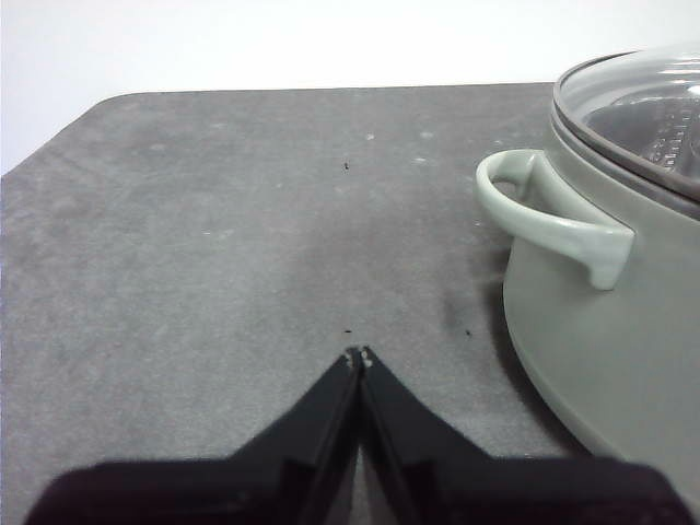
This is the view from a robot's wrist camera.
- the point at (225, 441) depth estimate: 9.7 inches.
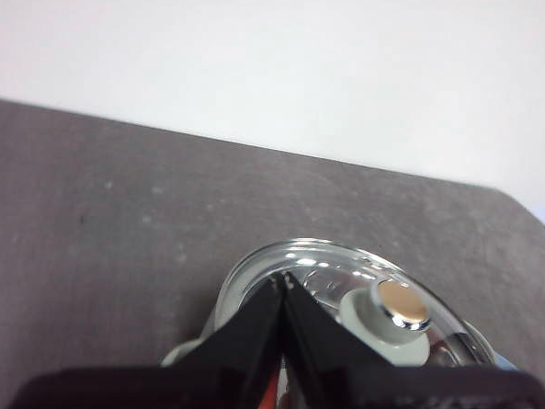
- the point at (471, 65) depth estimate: 35.2 inches.
